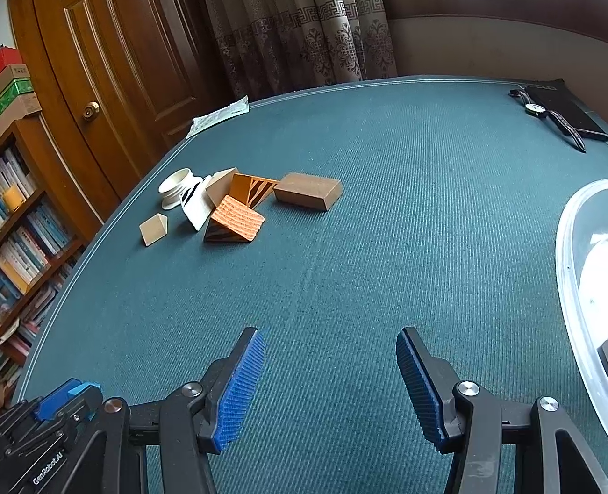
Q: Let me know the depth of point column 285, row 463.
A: about 11.4 centimeters
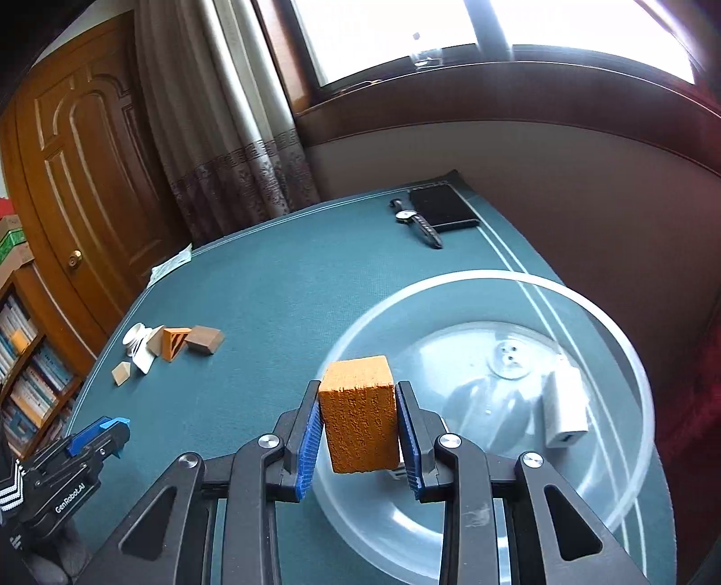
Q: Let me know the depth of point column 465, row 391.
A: about 18.0 centimeters
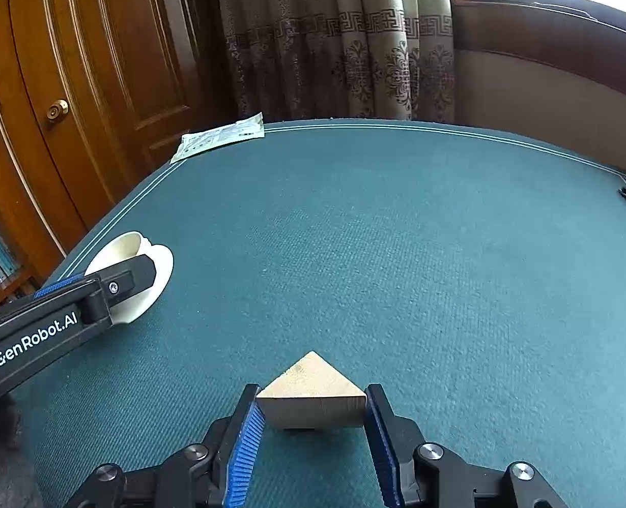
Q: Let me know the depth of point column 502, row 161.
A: about 28.7 centimeters
